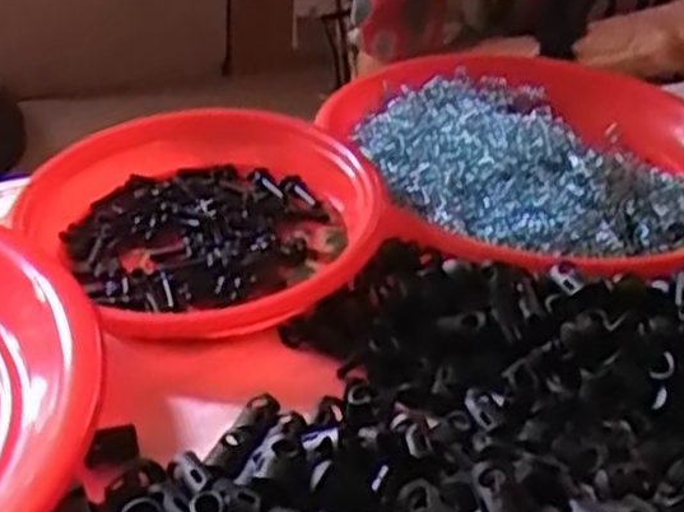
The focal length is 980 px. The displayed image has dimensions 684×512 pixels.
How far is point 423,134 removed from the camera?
19.82 inches

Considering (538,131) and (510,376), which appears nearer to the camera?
(510,376)

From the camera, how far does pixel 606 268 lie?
0.416 metres

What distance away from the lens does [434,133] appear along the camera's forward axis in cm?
50.3

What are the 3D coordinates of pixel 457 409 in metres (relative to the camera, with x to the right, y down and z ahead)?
(0.043, 0.057, 0.366)

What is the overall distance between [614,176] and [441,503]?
216 mm

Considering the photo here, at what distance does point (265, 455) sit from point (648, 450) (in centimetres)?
13.9

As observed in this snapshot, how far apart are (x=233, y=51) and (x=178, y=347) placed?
1331 millimetres

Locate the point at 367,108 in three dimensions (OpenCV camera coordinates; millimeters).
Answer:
(14, -79, 536)

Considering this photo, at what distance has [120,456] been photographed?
1.130ft

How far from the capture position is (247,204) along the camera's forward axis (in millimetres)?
462

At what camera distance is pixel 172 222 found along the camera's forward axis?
1.471 ft

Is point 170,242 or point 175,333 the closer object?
point 175,333

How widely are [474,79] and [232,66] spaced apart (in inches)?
46.24

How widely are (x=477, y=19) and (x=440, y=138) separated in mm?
248

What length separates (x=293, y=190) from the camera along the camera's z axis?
1.554 ft

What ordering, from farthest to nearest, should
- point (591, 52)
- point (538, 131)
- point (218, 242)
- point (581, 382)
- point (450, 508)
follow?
point (591, 52), point (538, 131), point (218, 242), point (581, 382), point (450, 508)

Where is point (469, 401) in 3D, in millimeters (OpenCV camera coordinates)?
(48, 55, 369)

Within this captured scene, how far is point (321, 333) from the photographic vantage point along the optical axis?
398mm

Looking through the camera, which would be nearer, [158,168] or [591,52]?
[158,168]

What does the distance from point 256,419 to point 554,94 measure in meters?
0.332

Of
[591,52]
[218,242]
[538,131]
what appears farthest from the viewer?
[591,52]

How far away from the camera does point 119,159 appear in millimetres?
494
